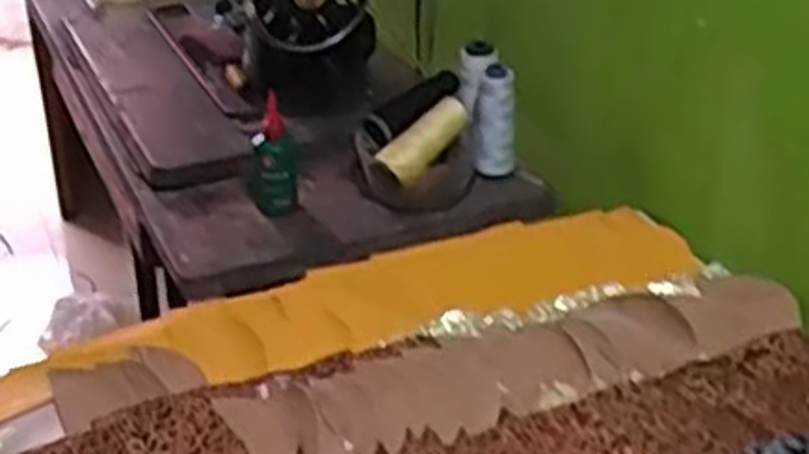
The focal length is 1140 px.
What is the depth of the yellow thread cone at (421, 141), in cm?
111.3
